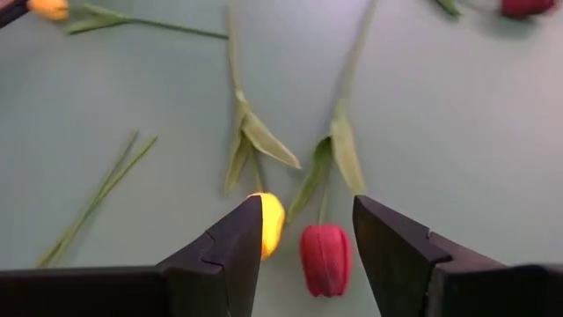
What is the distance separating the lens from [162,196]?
250mm

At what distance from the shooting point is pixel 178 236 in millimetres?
229

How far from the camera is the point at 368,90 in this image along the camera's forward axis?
0.263 metres

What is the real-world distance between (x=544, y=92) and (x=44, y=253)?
1.442 ft

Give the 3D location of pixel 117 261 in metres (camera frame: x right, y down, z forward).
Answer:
(-0.137, 0.083, 0.229)

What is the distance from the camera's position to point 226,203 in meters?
0.235

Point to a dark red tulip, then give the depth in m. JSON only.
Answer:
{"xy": [325, 258], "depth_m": 0.175}

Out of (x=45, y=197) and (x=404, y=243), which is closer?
(x=404, y=243)

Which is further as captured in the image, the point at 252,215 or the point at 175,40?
the point at 175,40

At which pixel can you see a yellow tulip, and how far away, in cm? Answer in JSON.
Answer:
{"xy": [269, 223], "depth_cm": 18.9}

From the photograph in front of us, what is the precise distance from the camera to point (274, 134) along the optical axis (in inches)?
10.21

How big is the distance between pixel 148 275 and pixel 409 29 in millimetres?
327

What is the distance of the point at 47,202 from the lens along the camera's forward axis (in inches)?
10.72

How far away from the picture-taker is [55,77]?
0.366m

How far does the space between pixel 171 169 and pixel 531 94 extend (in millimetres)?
312

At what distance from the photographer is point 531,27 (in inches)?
10.28

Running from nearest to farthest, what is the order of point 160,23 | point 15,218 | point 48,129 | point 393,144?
point 393,144, point 15,218, point 48,129, point 160,23

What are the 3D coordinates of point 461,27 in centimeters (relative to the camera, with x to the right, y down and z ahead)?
(17.1, -12.8, 27.8)

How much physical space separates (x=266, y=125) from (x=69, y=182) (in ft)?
0.663
